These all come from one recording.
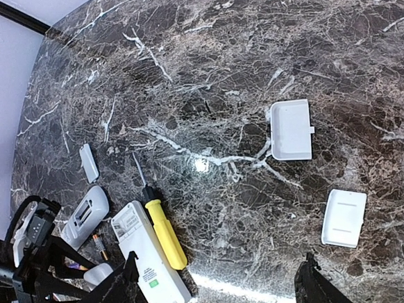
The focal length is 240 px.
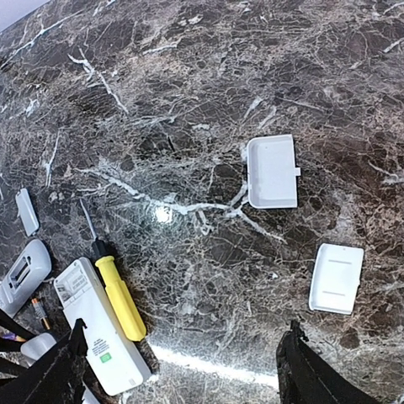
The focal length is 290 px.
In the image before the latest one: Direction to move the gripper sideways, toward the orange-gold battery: left.
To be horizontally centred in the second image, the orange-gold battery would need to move right.
